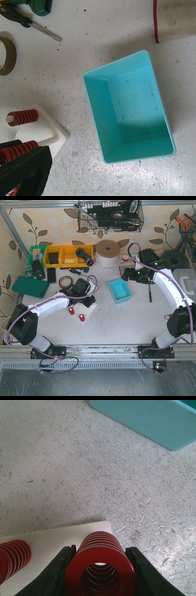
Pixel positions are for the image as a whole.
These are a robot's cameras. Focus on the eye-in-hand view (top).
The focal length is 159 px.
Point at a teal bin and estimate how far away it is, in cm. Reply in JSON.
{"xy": [131, 101], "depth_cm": 29.0}
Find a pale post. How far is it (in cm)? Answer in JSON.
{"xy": [9, 119], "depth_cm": 31.1}
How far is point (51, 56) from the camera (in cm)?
35.3
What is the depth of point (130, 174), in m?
0.295
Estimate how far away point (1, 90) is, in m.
0.412
